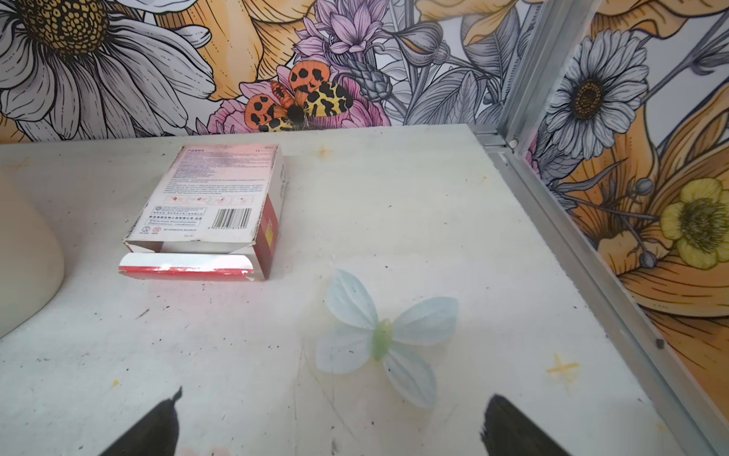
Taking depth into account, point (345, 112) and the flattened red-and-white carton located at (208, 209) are 274 mm apart.
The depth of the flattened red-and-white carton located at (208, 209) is 241 mm.
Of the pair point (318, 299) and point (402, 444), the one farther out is point (318, 299).
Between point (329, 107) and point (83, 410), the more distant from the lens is point (329, 107).
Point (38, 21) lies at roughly 317 mm from the camera.
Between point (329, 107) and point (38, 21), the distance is 353 mm.
